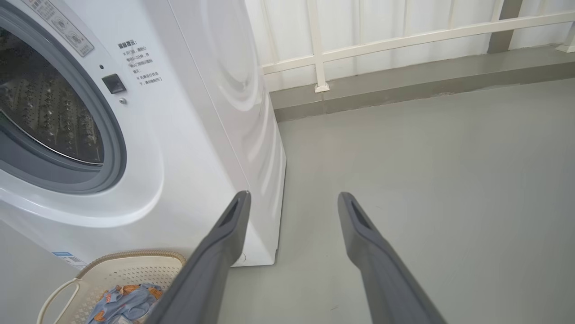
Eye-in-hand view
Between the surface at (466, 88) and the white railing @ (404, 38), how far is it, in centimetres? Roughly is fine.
About 33 centimeters.
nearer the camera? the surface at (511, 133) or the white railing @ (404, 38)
The surface at (511, 133), I think.
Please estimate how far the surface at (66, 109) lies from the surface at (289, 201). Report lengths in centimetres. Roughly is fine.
It comes to 58 centimeters.
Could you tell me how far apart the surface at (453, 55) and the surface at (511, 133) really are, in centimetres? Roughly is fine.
It's about 57 centimeters.
